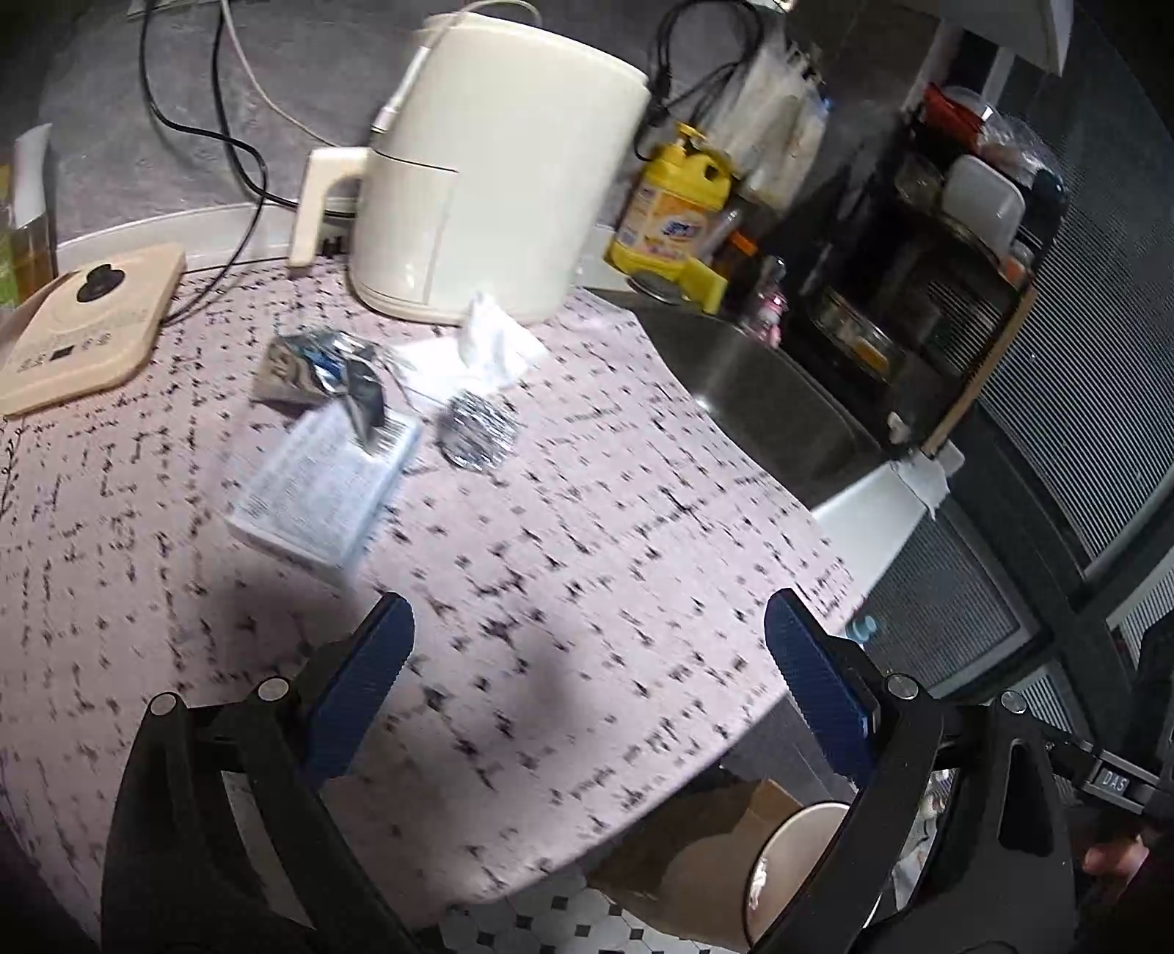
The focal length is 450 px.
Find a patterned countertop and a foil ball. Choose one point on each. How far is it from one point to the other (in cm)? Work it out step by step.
Patterned countertop: at (588, 529), depth: about 26.0 cm
Foil ball: at (478, 434), depth: about 24.1 cm
Offset in the image plane: about 8.1 cm
Depth offset = 26.0 - 24.1 = 1.9 cm
Total distance = sqrt(offset in the image plane^2 + depth offset^2) = sqrt(8.1^2 + 1.9^2) = 8.3 cm
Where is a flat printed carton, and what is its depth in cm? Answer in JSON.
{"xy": [323, 492], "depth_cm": 18.3}
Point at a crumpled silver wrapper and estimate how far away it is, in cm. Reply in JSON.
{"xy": [323, 368], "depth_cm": 21.4}
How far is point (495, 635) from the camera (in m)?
0.194
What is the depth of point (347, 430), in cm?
21.3
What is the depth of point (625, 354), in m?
0.418
